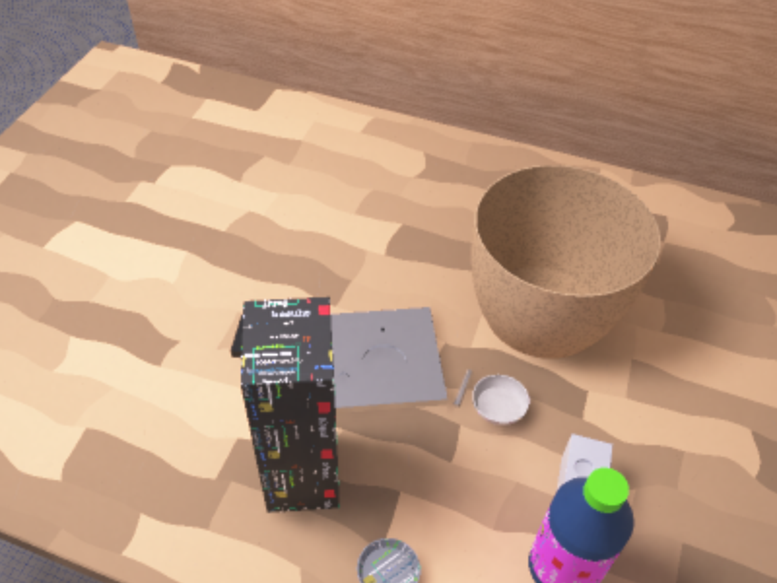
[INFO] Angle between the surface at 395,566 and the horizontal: 0°
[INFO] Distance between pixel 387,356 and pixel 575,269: 25.1 centimetres
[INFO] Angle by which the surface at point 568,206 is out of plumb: 7°
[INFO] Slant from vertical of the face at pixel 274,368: 90°
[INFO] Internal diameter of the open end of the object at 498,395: 5.4 centimetres
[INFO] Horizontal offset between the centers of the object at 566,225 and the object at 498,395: 14.1 centimetres
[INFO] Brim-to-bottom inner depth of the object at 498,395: 1.4 centimetres
